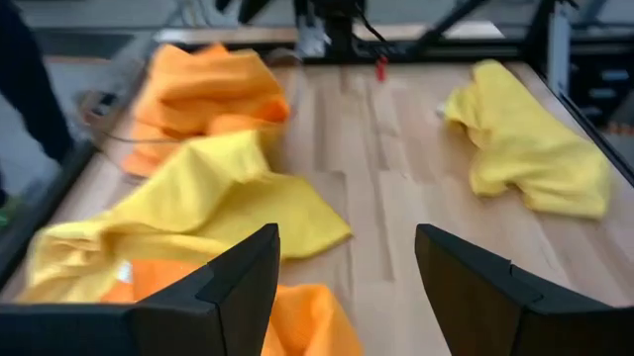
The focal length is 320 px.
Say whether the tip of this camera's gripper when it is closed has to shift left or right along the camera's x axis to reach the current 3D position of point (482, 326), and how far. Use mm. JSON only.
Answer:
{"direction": "right", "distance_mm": 26}

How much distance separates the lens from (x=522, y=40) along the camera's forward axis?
0.600 metres

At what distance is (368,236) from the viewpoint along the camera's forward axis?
363 mm

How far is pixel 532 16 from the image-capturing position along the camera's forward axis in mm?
571

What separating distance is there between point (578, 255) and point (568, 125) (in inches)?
9.57

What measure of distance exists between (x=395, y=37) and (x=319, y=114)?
0.885 feet

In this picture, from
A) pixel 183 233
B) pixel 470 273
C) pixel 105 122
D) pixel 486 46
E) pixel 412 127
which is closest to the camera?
pixel 470 273

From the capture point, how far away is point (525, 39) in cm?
59.1

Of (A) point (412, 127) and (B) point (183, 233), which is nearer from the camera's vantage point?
(B) point (183, 233)

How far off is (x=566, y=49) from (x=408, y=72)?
26.0cm

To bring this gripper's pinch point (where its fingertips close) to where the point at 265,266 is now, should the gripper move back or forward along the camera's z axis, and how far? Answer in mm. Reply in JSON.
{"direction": "back", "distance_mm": 23}

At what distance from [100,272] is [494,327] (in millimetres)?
379

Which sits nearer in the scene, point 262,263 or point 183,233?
point 262,263

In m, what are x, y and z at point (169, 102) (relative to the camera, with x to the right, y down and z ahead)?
(-0.159, -0.084, 0.339)

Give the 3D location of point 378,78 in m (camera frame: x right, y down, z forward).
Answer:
(0.107, -0.186, 0.582)

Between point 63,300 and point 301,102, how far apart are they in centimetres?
40.2

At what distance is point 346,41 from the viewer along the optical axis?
1.937 feet

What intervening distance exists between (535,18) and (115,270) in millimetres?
742

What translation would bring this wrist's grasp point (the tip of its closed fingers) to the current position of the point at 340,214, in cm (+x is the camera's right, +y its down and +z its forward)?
(1.4, 2.1, 27.5)

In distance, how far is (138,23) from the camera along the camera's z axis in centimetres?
279.1

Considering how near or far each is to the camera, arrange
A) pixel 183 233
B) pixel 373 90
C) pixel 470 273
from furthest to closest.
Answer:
pixel 373 90
pixel 183 233
pixel 470 273

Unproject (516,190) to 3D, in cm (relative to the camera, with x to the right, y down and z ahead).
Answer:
(24.8, 1.2, 40.2)

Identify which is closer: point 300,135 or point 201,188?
point 201,188

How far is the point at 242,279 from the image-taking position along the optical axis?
0.069 m

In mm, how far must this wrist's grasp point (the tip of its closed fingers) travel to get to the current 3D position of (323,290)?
195

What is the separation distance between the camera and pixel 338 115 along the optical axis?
513 mm

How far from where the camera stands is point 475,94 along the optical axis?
0.533m
